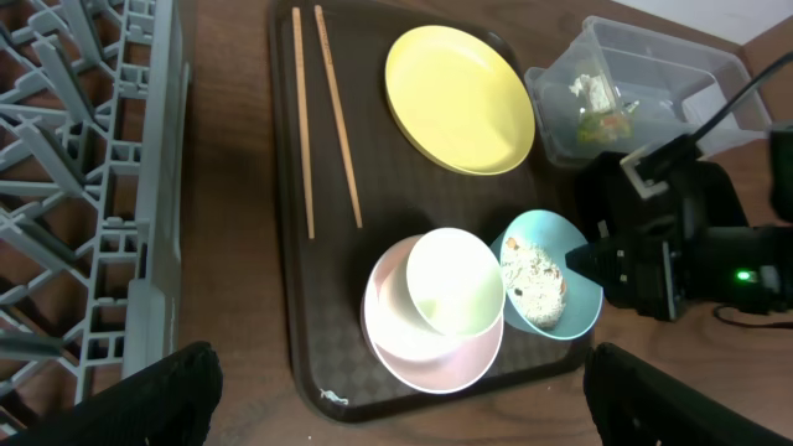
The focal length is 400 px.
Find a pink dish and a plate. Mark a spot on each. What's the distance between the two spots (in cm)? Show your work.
Pink dish: pixel (444, 373), depth ≈ 30.8 cm
Plate: pixel (459, 97), depth ≈ 45.1 cm
Gap across the image ≈ 25.9 cm
Depth gap = 45.1 − 30.8 = 14.3 cm
Total distance = √(gap across the image² + depth gap²) = √(25.9² + 14.3²) = 29.6 cm
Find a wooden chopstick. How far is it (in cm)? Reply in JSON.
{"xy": [345, 146], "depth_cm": 37.2}
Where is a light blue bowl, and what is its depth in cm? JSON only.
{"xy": [540, 227], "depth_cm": 40.6}
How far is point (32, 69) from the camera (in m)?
0.282
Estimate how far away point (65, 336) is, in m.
0.237
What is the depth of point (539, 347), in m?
0.395
